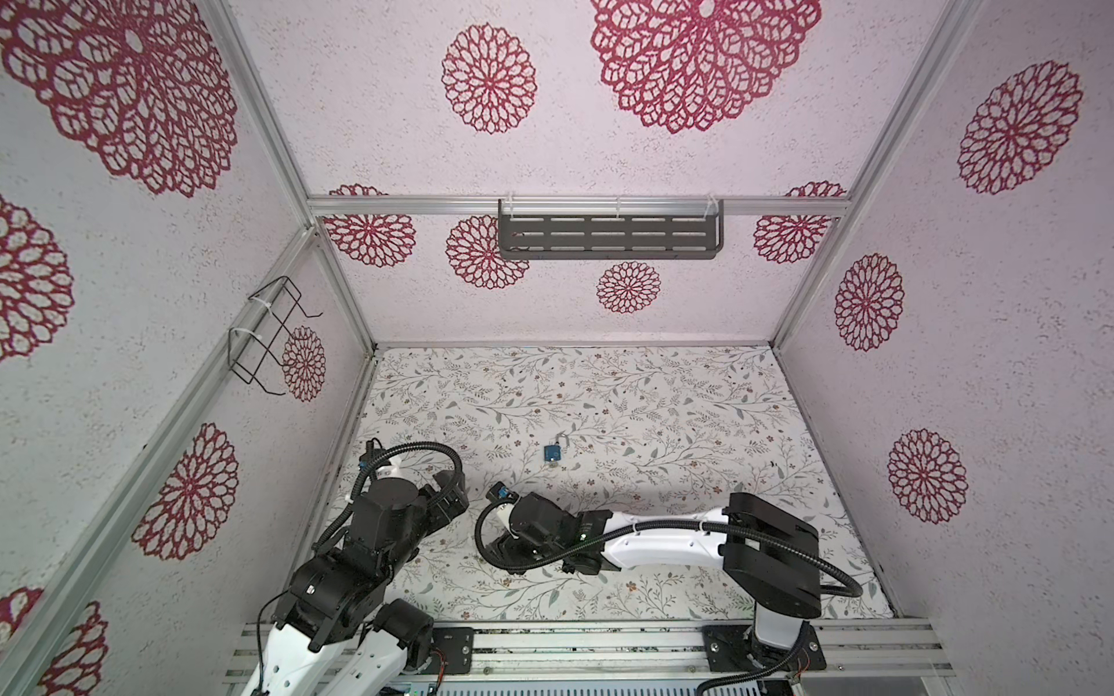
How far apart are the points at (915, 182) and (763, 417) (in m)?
0.56
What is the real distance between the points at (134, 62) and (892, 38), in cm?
116.4
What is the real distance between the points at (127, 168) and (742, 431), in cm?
120.1
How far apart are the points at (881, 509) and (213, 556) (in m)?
1.26
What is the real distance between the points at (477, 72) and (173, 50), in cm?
44.9
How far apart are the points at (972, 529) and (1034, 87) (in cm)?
66.3
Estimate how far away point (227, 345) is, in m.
0.71
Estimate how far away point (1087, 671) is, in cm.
55.5
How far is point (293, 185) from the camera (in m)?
0.89
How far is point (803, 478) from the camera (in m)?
0.97
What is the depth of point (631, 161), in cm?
89.4
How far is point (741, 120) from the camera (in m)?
0.83
